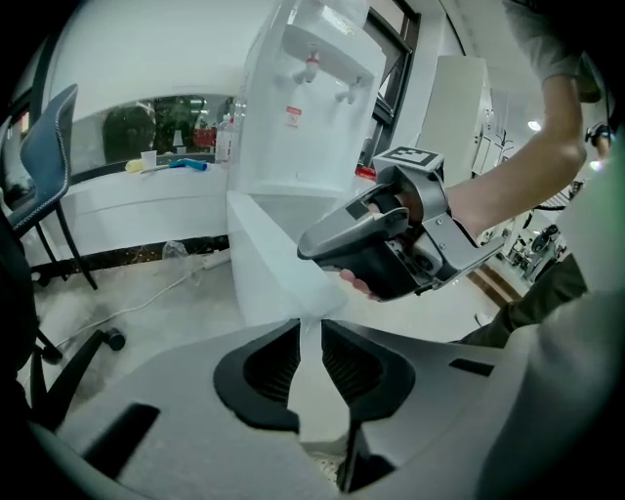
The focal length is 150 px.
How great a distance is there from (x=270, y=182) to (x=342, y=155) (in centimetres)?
20.7

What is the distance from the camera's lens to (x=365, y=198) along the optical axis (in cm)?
13.6

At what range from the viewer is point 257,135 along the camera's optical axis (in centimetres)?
22.1

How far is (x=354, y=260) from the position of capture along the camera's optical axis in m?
0.161

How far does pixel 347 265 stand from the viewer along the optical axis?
0.165 m

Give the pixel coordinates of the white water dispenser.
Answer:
(305, 92)

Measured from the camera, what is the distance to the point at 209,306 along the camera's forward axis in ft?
1.454

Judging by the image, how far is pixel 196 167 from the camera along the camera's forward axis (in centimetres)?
44.7

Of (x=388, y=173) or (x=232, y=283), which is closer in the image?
(x=388, y=173)

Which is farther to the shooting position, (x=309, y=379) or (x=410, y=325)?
(x=410, y=325)

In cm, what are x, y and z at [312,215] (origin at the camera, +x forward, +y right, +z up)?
(48.1, 0.1, 10.8)

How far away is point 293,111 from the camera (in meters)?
0.239

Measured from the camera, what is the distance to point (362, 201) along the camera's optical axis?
135 millimetres

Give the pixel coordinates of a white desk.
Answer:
(136, 194)

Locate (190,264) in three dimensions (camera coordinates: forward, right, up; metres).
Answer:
(0.487, -0.484, -0.065)

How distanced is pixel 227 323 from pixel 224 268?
0.853 ft

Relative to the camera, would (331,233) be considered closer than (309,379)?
Yes

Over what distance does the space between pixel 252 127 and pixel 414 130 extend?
1469 millimetres

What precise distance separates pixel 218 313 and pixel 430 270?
22.79 inches
